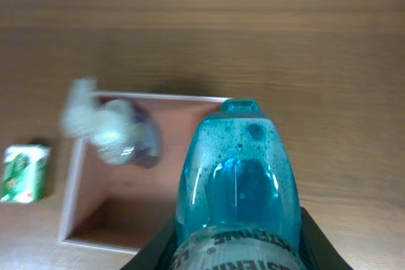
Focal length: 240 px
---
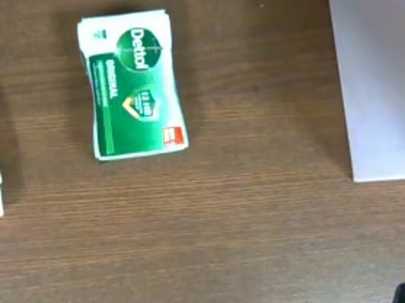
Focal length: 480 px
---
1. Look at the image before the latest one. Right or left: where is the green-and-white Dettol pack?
left
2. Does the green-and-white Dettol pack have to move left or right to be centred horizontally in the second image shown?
right
